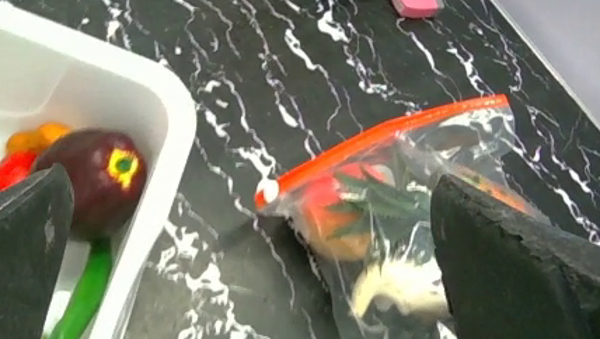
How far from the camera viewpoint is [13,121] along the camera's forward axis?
440mm

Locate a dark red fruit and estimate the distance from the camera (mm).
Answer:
(93,173), 359 mm

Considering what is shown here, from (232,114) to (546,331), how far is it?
47.7 cm

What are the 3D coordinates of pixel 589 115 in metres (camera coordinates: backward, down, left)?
(-0.720, -0.064, -0.333)

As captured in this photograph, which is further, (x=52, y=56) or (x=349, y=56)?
(x=349, y=56)

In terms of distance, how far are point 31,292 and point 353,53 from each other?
0.546 meters

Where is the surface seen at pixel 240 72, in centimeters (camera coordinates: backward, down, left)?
(-57.8, -9.4, 5.8)

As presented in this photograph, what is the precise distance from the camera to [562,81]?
28.81 inches

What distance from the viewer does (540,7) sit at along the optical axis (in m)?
0.750

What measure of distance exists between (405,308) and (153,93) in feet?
0.825

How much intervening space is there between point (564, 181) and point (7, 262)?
64.2 centimetres

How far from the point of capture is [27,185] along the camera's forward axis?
0.127 metres

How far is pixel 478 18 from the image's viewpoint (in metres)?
0.730

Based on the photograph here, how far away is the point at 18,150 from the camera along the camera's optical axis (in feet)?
1.398

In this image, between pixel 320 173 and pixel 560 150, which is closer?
pixel 320 173

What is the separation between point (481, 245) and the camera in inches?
4.67

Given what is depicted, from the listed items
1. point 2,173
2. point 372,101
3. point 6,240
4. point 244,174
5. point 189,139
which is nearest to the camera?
point 6,240

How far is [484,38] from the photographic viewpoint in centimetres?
71.8
